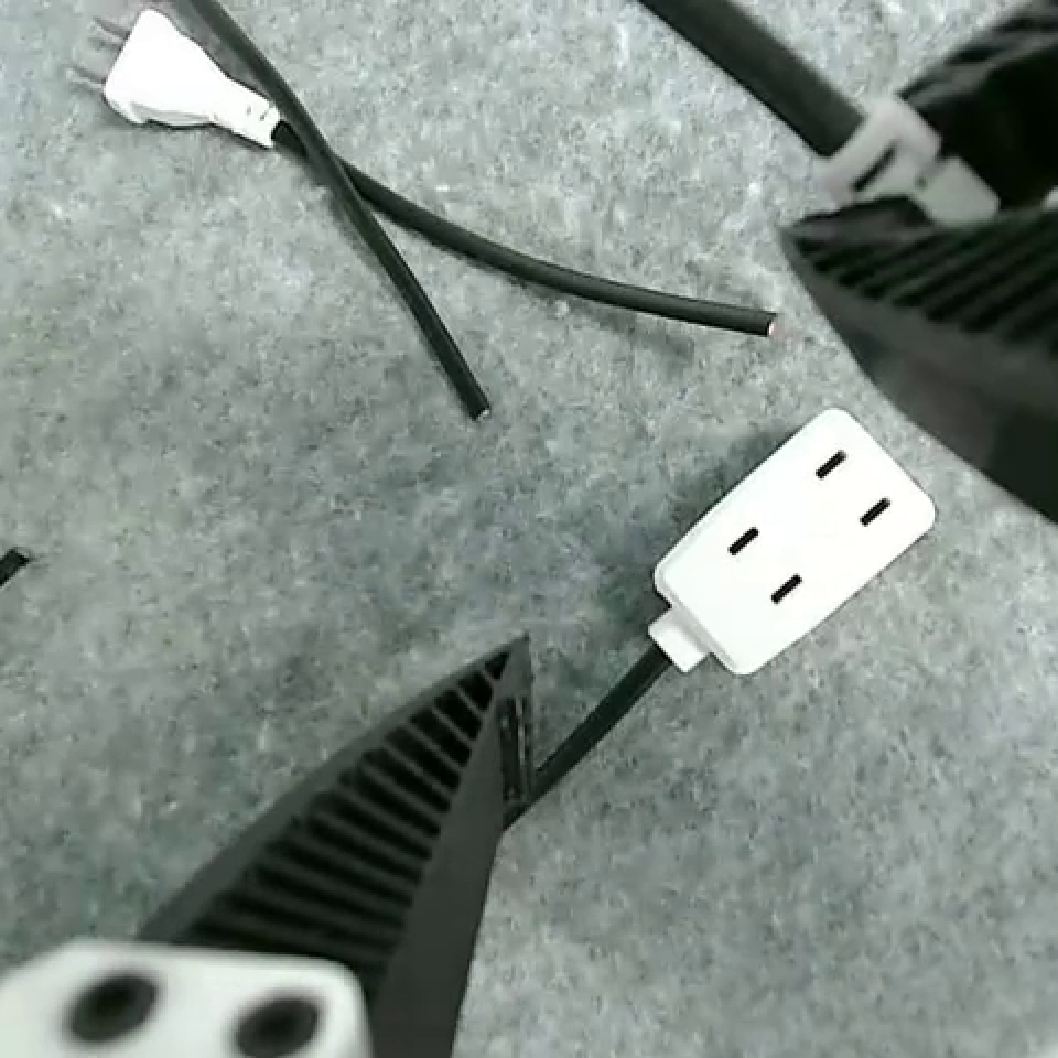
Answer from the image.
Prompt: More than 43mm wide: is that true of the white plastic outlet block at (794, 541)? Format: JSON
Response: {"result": false}

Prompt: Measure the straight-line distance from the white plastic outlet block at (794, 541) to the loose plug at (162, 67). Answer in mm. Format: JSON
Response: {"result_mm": 177}

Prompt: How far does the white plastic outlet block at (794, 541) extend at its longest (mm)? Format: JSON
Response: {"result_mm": 55}

